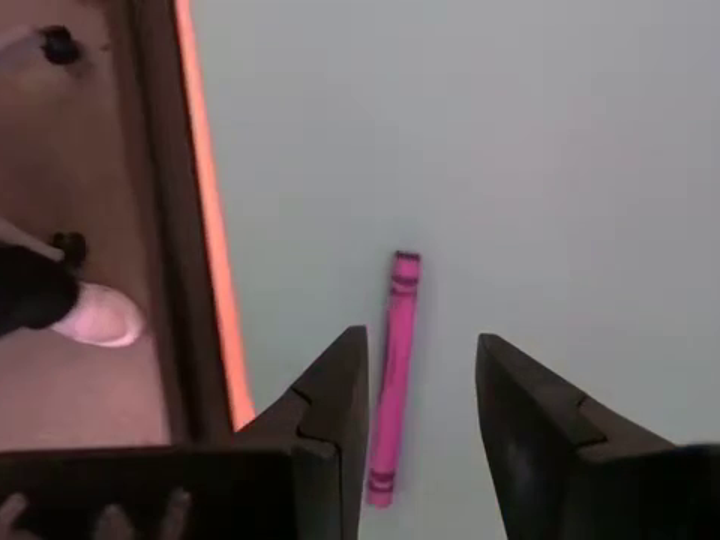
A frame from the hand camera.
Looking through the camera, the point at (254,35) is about one hundred fifty-three millimetres away.
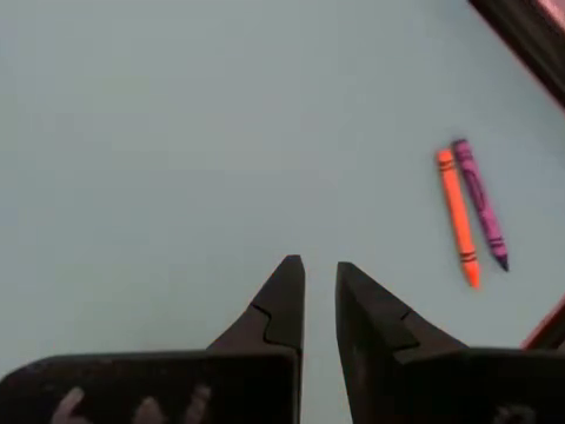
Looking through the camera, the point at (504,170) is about two hundred forty-eight millimetres away.
